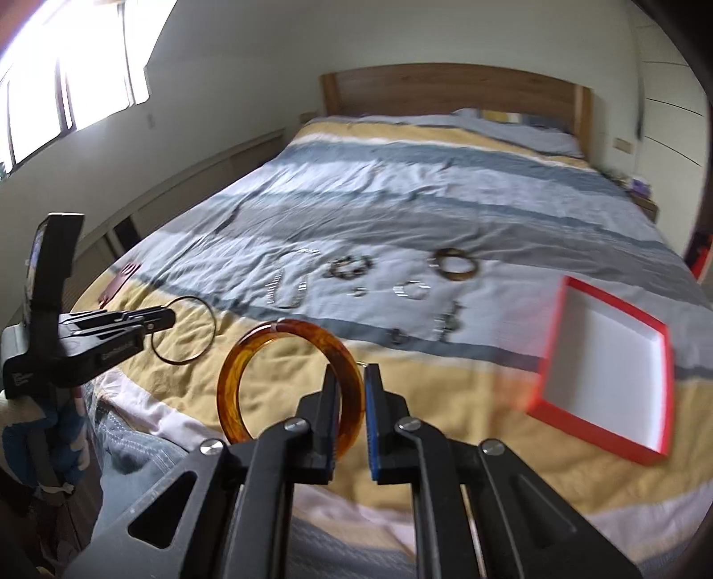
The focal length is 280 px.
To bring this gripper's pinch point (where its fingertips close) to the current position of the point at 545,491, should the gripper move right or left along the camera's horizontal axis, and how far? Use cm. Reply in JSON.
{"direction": "right", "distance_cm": 4.8}

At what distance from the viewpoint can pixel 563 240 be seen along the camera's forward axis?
16.84 inches

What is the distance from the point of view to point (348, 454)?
0.218 metres

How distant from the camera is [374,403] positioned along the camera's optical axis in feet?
0.302

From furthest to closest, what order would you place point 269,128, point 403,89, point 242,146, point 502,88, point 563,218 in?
1. point 269,128
2. point 242,146
3. point 403,89
4. point 502,88
5. point 563,218

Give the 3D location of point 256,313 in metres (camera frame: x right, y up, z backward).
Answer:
(-0.141, -0.019, -0.384)

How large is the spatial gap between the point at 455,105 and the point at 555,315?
1.641 metres

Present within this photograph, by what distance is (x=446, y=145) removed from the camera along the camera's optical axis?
104.8 cm

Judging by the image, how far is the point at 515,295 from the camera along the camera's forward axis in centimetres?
34.1

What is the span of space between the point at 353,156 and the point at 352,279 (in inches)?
32.79

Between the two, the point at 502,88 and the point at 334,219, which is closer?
the point at 334,219

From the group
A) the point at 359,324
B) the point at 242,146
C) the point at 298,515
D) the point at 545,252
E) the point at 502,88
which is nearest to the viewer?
the point at 298,515

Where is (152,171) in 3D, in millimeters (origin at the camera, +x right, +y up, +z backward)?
(-1078, 693, -1056)

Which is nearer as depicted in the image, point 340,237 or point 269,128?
point 340,237

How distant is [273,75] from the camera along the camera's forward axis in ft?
5.104

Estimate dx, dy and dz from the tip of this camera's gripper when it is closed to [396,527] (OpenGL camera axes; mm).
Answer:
(35, -151, -37)

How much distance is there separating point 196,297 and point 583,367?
59.3 cm

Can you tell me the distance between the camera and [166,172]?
1141mm

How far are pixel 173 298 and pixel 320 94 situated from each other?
192.0 cm

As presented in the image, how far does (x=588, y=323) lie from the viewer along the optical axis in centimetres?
27.1

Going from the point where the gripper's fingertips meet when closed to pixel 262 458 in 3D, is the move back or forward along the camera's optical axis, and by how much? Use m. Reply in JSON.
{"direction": "back", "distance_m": 0.066}

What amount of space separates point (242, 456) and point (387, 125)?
158.0cm

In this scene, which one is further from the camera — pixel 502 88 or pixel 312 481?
pixel 502 88

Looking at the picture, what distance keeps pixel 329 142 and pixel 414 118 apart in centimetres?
51.4

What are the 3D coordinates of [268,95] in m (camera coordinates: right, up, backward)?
(-0.651, 1.592, -1.618)

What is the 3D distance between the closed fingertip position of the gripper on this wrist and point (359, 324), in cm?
21.2

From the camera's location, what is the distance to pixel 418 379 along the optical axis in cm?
27.1
